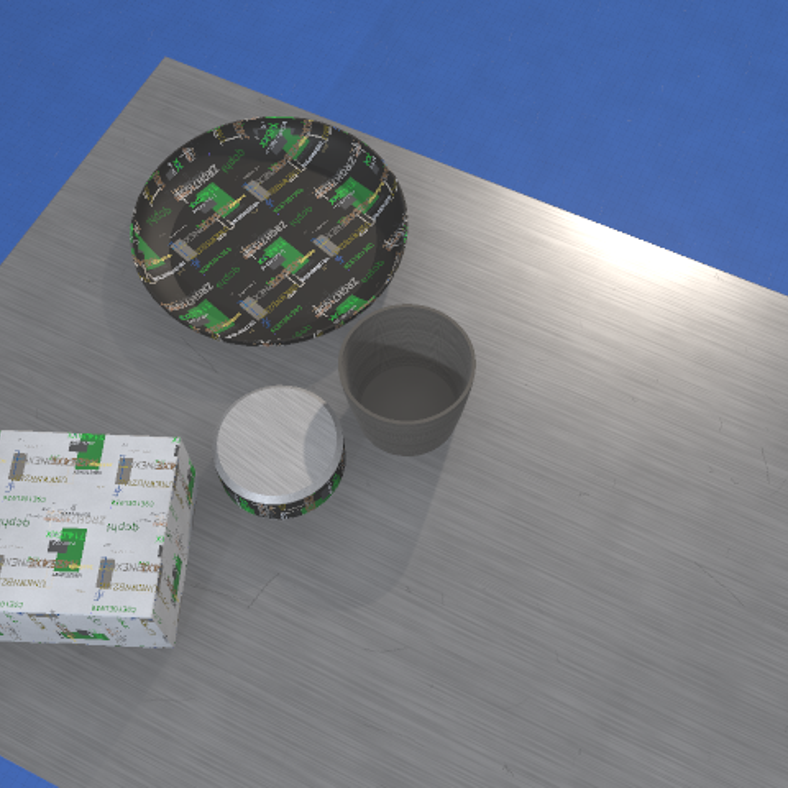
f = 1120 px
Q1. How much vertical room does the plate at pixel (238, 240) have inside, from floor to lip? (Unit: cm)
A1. 2 cm

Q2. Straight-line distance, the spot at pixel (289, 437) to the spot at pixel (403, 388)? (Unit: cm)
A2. 10 cm

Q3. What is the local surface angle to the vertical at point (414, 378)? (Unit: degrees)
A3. 90 deg

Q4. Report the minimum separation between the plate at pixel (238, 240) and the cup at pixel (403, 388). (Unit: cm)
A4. 3 cm

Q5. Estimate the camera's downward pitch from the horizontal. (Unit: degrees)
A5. 63 deg

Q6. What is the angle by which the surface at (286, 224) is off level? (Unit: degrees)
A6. 0 deg

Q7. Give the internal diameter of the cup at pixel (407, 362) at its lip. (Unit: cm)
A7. 8 cm

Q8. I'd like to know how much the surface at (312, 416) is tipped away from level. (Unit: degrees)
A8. 0 deg

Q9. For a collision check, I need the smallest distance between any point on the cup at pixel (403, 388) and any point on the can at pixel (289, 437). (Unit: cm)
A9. 1 cm

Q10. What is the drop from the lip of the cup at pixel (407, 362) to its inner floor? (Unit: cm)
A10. 6 cm

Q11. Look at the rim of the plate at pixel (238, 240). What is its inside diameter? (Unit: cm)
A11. 20 cm

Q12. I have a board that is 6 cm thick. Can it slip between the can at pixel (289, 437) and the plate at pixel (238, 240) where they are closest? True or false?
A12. false

